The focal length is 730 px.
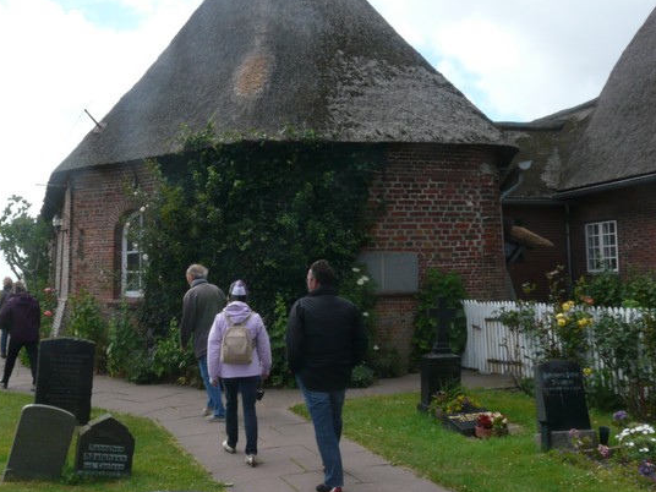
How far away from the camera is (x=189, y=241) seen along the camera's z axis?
11.9 metres

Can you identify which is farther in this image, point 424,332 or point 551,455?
point 424,332

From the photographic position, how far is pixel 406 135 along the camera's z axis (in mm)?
12597

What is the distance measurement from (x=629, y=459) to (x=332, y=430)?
8.67 feet

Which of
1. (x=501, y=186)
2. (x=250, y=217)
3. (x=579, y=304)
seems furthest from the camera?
(x=501, y=186)

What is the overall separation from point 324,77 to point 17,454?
8.93 m

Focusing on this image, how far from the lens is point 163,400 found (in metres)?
10.4

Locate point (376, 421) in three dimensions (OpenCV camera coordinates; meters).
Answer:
(0.56, 2.06, 8.69)

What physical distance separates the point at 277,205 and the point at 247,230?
70 centimetres

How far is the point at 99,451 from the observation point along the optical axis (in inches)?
249

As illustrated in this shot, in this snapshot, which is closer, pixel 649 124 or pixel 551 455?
pixel 551 455

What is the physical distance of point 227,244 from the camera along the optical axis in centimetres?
1176

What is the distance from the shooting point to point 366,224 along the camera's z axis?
12.6 metres

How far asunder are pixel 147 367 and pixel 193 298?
11.8 ft

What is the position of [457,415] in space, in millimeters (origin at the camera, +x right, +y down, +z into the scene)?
(1433, 1890, 8324)

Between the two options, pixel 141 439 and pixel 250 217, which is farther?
pixel 250 217

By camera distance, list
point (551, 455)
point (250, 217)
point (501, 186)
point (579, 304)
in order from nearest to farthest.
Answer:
point (551, 455) → point (579, 304) → point (250, 217) → point (501, 186)

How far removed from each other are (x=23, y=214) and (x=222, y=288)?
11497 millimetres

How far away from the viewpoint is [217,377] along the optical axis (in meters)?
7.16

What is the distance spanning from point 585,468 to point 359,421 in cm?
281

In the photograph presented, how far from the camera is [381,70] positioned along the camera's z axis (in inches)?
550

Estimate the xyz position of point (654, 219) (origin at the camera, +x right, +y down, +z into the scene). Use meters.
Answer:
(7.43, -0.61, 17.23)

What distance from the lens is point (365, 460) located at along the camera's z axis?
23.4 feet
